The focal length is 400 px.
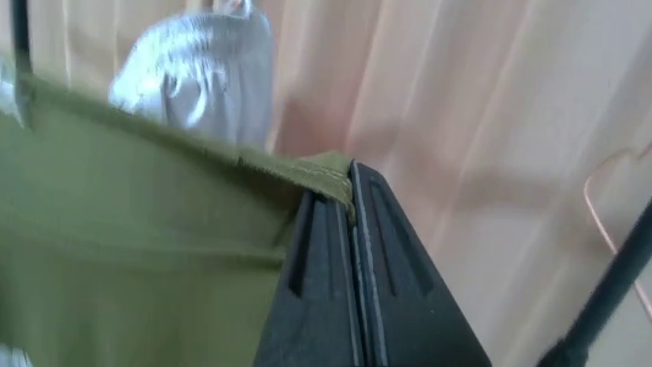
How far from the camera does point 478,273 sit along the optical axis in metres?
0.619

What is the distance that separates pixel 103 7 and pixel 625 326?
93.1cm

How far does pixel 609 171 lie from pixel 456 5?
28.4 cm

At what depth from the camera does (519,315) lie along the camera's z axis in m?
0.618

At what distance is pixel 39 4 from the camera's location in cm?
66.6

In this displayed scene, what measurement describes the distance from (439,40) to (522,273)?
1.162ft

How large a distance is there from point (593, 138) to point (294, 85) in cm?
39.8

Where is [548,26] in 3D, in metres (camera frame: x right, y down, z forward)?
(0.258, -0.182, 0.466)

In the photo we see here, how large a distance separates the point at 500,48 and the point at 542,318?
414mm

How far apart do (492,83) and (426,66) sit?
0.086 m

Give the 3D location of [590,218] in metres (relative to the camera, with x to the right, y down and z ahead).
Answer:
(0.352, 0.047, 0.532)

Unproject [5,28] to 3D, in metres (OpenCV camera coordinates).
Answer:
(-0.582, -0.281, 0.703)

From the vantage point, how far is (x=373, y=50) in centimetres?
54.3

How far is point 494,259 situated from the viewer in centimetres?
59.7

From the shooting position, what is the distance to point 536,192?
540 mm

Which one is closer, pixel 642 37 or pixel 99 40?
pixel 642 37

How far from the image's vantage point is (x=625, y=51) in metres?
0.445

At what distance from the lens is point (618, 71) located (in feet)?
1.491

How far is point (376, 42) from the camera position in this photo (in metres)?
0.538

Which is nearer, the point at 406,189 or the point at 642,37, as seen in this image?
the point at 642,37
